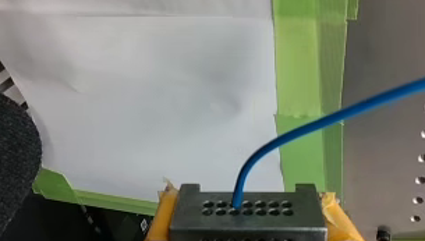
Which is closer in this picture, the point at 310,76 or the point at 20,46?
the point at 310,76

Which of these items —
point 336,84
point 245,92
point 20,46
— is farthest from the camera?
point 20,46

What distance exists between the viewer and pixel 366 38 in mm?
218

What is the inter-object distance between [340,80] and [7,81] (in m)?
0.34

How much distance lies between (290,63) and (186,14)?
0.07 metres

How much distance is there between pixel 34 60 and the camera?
1.197 ft

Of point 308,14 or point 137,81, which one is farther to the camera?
point 137,81

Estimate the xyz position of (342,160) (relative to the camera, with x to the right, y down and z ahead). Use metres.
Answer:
(0.088, 0.027, 0.281)

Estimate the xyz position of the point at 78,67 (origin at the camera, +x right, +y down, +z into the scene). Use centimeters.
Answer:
(-10.4, -4.1, 33.9)

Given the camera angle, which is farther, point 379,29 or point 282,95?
point 282,95

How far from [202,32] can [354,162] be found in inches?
5.17

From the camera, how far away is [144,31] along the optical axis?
0.28m

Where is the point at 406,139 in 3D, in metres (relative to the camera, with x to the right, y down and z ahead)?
(0.118, 0.012, 0.250)

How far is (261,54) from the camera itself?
0.25m

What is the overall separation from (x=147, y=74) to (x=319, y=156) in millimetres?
135

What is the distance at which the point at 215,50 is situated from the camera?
26.3 centimetres

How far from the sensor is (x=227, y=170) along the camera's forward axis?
33.4cm

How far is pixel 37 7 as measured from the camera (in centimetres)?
32.1

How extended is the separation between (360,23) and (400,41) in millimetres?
22

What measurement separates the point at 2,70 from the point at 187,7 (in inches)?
10.00

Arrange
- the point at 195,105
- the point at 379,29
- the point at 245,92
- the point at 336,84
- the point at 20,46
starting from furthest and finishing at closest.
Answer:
the point at 20,46 → the point at 195,105 → the point at 245,92 → the point at 336,84 → the point at 379,29

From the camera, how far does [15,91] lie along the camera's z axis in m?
0.43

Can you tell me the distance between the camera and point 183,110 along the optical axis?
1.019ft
